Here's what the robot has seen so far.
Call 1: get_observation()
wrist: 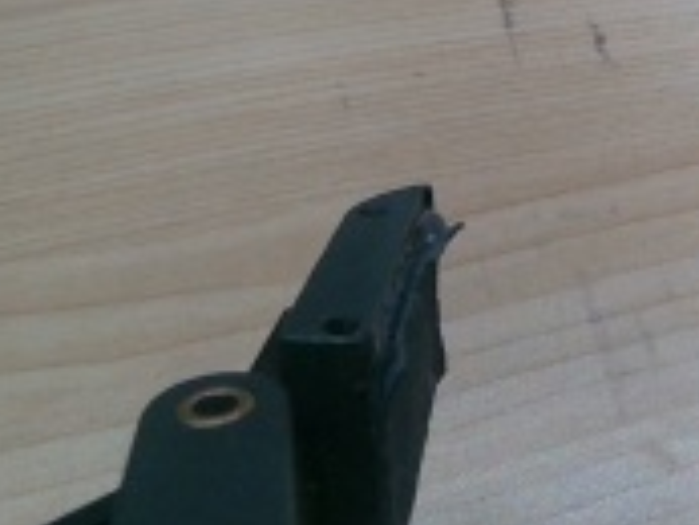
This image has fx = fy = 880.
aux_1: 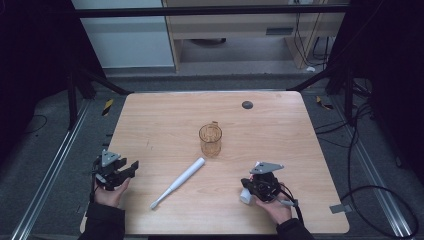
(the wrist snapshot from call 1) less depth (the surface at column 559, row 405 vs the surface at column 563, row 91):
The surface at column 559, row 405.
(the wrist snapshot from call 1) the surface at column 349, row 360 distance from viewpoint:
7.6 centimeters.
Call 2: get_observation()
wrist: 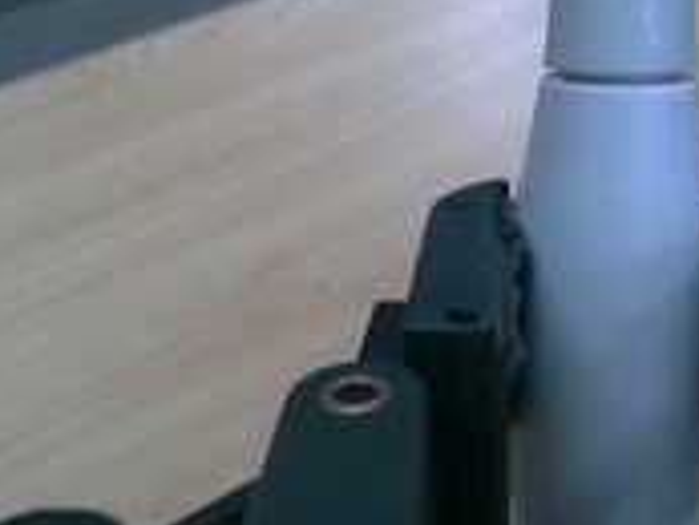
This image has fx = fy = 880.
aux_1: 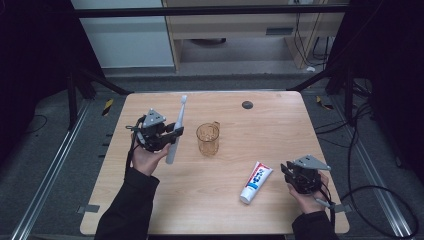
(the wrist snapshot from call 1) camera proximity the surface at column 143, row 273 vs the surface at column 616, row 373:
The surface at column 616, row 373.
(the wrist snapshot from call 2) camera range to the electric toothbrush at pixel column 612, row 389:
8.8 centimeters.
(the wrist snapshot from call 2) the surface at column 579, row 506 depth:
9.2 centimeters.
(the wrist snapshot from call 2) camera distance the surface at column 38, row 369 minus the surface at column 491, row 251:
24.3 centimeters.
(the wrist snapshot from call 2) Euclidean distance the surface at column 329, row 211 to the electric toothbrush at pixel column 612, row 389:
27.6 centimeters.
